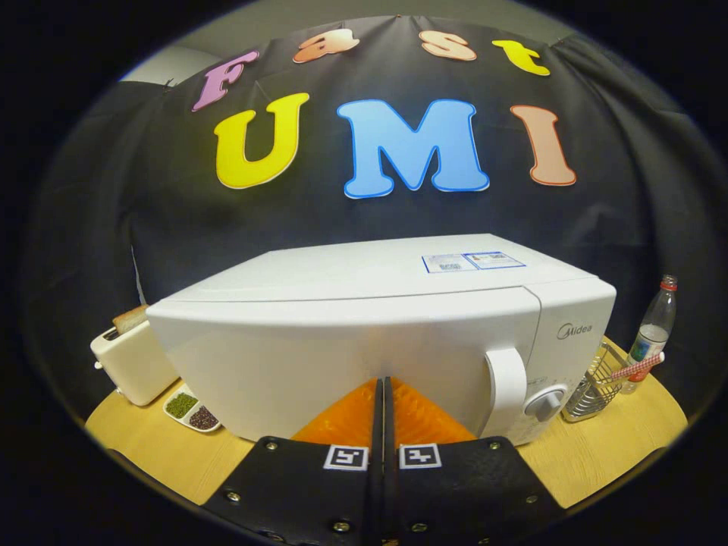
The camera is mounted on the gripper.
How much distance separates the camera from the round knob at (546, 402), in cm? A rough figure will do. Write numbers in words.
twelve centimetres
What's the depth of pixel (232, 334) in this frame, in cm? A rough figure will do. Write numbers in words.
fourteen centimetres
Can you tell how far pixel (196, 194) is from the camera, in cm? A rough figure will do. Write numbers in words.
fifty-nine centimetres
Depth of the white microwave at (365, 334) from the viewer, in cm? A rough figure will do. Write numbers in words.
twelve centimetres
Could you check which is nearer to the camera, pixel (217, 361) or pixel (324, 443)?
pixel (324, 443)
